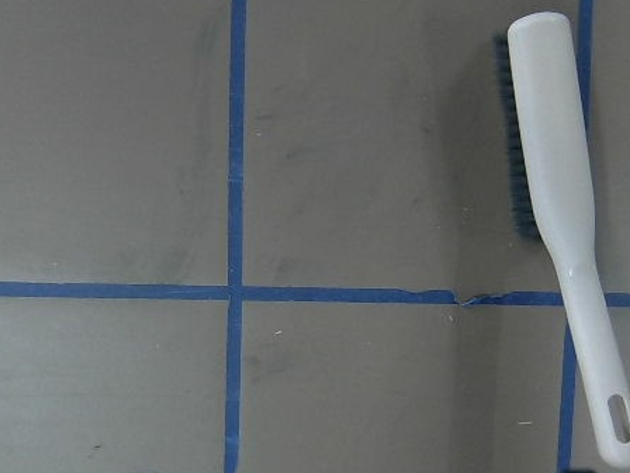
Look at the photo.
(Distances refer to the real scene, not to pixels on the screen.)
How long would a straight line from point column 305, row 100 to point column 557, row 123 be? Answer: approx 16.2 centimetres
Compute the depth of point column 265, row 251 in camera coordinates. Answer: Looks like 44.8 centimetres.
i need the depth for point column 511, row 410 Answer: Point column 511, row 410 sits about 46.4 centimetres away.
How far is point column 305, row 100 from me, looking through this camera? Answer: Roughly 44.2 centimetres from the viewpoint.
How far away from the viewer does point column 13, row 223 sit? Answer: The depth is 43.8 centimetres.
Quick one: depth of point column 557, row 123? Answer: Looks like 39.7 centimetres.
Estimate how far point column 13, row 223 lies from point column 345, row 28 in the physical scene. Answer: I'd say 25.9 centimetres.
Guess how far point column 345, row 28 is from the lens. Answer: I'd estimate 44.0 centimetres.
